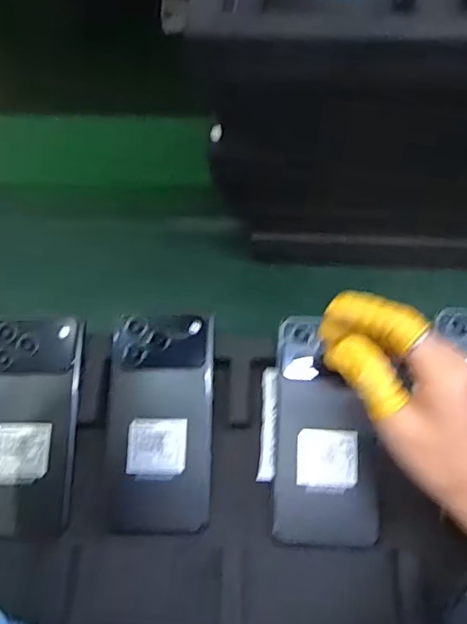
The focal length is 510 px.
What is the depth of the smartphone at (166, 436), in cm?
37.8
